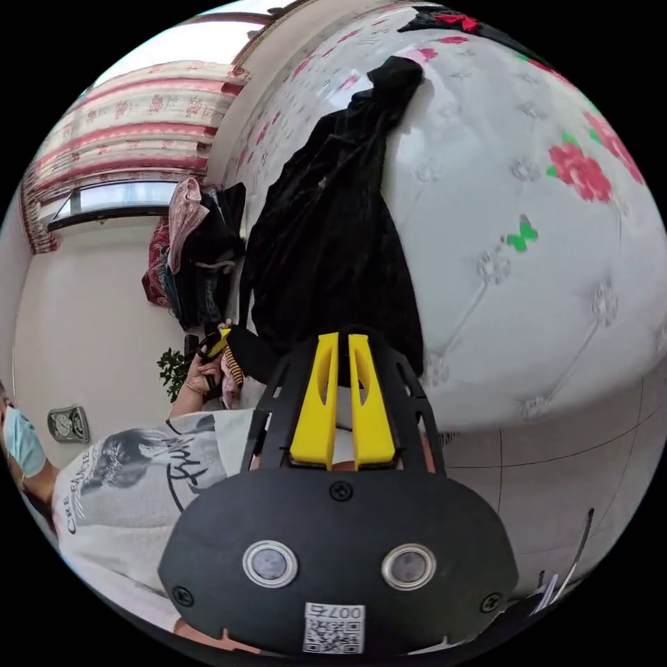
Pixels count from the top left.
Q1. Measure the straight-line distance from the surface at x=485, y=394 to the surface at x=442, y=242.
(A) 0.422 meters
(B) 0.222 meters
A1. B

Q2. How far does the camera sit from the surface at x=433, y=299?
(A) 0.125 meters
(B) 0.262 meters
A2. B

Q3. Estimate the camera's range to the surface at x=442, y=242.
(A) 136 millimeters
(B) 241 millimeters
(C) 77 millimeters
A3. B

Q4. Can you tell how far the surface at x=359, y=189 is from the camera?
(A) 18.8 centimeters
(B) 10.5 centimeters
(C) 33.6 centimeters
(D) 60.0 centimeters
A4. C

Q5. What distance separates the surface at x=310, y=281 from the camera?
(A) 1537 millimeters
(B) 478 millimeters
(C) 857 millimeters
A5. B

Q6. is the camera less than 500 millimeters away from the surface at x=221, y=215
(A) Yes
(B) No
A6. B

